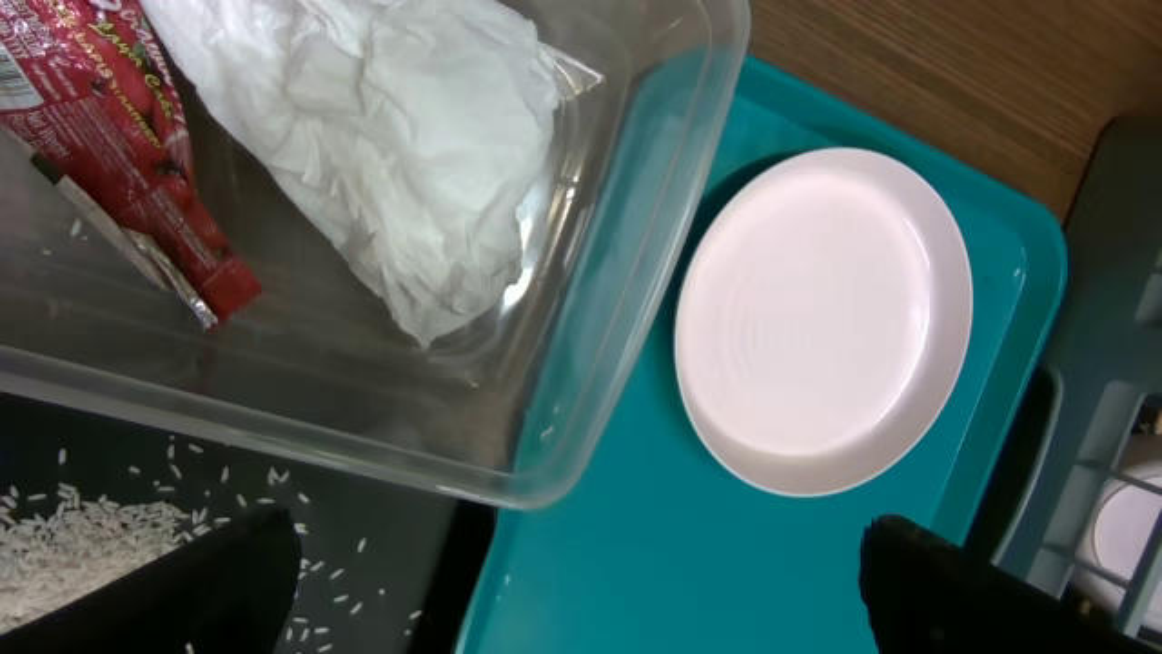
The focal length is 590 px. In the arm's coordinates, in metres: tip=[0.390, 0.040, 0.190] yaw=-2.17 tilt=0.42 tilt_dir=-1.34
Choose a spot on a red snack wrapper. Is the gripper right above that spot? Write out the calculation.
Red snack wrapper: at (91, 106)
Going straight down, the gripper lands at: (464, 340)
Gap right in the picture ≈ -0.123 m
Gap up in the picture ≈ 0.090 m
Picture right, in the arm's axes = (cos(yaw), sin(yaw)) = (cos(-2.17), sin(-2.17)) = (-0.564, -0.826)
Picture up, in the arm's axes = (-sin(yaw), cos(yaw)) = (0.826, -0.564)
Move = gap right × picture right + gap up × picture up = -0.123 × (-0.564, -0.826) + 0.090 × (0.826, -0.564) = (0.144, 0.051) m
Target = tip + move = (0.390, 0.040) + (0.144, 0.051) = (0.534, 0.091) m
Distance to move = √(0.144² + 0.051²) = 0.153 m
Lined up (within 0.02 m)? 0.153 ≥ 0.02, so no
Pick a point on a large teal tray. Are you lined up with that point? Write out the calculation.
Large teal tray: at (672, 564)
Going straight down, the gripper lands at: (464, 340)
Gap right in the picture ≈ 0.113 m
Gap up in the picture ≈ -0.134 m
Picture right, in the arm's axes = (cos(yaw), sin(yaw)) = (cos(-2.17), sin(-2.17)) = (-0.564, -0.826)
Picture up, in the arm's axes = (-sin(yaw), cos(yaw)) = (0.826, -0.564)
Move = gap right × picture right + gap up × picture up = 0.113 × (-0.564, -0.826) + (-0.134) × (0.826, -0.564) = (-0.174, -0.018) m
Target = tip + move = (0.390, 0.040) + (-0.174, -0.018) = (0.216, 0.022) m
Distance to move = √((-0.174)² + (-0.018)²) = 0.175 m
Lined up (within 0.02 m)? 0.175 ≥ 0.02, so no
